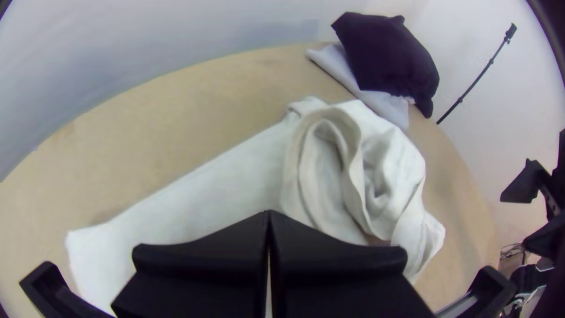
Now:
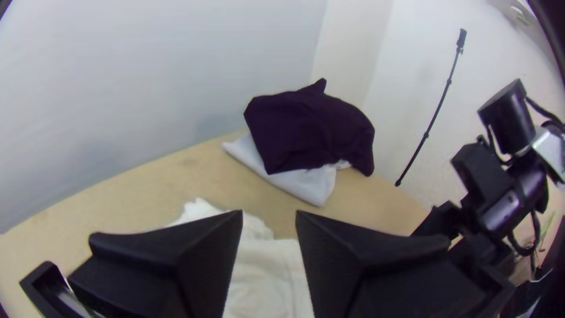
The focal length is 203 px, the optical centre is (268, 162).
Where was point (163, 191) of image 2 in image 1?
[250, 88]
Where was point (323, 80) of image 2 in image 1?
[401, 17]
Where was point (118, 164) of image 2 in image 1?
[166, 64]
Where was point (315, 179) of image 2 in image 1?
[398, 106]
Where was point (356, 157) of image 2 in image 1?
[421, 97]
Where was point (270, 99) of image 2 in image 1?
[369, 19]
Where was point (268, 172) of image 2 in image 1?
[360, 88]
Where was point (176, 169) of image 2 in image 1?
[258, 67]
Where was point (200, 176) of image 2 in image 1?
[288, 78]
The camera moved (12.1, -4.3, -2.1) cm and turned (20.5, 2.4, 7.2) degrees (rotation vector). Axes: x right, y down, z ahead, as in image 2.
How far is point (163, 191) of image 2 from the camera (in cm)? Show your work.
Match in image 1: (250, 88)
Lens distortion: too large to triangulate
Depth ≈ 28.2 cm
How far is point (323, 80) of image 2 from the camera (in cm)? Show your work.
Match in image 1: (401, 17)
Lens distortion: too large to triangulate
Depth ≈ 41.6 cm
